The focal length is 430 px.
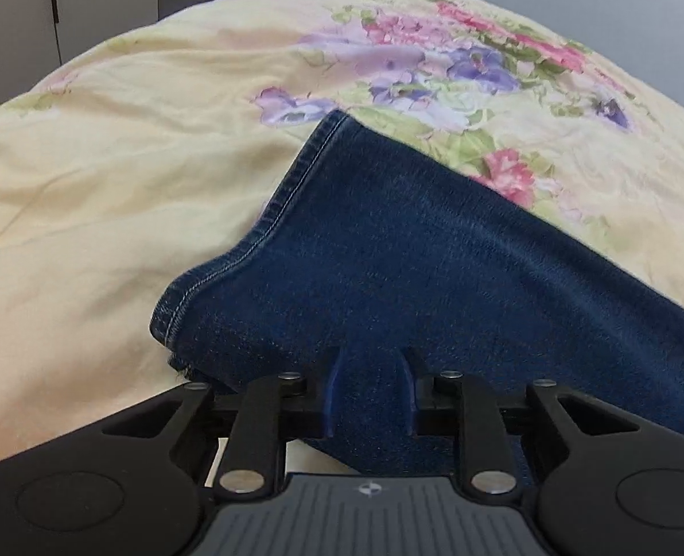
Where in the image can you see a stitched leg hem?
[251, 245]

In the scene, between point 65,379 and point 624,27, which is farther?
point 624,27

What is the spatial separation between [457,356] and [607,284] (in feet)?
0.362

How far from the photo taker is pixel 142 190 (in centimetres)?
23.1

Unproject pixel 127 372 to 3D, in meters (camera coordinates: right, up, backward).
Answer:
(-0.095, -0.042, -0.169)

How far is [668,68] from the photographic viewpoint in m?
1.227

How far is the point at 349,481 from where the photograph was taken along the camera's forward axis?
63mm

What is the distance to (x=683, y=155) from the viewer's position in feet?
1.382

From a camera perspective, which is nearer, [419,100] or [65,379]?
[65,379]

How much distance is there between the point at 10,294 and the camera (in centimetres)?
15.9

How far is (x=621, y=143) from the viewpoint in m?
0.382

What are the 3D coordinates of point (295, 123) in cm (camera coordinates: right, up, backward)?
(-3.4, 11.1, -29.5)

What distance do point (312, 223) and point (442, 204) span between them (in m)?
0.075

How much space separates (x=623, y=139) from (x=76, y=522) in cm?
53.3

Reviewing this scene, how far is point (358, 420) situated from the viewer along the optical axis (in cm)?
16.1

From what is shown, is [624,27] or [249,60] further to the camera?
[624,27]

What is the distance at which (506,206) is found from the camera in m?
0.237

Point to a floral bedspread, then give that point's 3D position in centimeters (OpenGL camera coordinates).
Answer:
(108, 158), at (-15.0, 7.4, -23.6)

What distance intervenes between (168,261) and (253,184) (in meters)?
0.076
